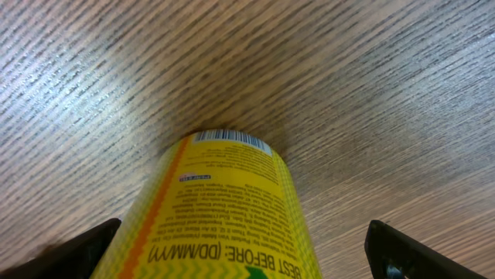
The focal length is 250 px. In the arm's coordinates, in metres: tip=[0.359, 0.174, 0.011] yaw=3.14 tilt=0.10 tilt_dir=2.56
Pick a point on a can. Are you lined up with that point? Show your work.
Can: pixel (213, 225)
Spot straight below the gripper: (240, 190)
Error right in the picture ≈ -0.009 m
Error up in the picture ≈ 0.028 m (measured in the arm's xy plane; from this camera angle, the point appears below the landing spot)
Picture right, in the arm's axes = (cos(yaw), sin(yaw)) = (cos(3.14), sin(3.14)) = (-1.000, 0.002)
Picture up, in the arm's axes = (-sin(yaw), cos(yaw)) = (-0.002, -1.000)
Move = error right · picture right + error up · picture up = -0.009 · (-1.000, 0.002) + 0.028 · (-0.002, -1.000) = (0.009, -0.028) m
Target = tip + move = (0.359, 0.174) + (0.009, -0.028) = (0.368, 0.146) m
Distance to move = √(0.009² + (-0.028)²) = 0.029 m
Lined up (within 0.02 m)? 0.029 ≥ 0.02, so no
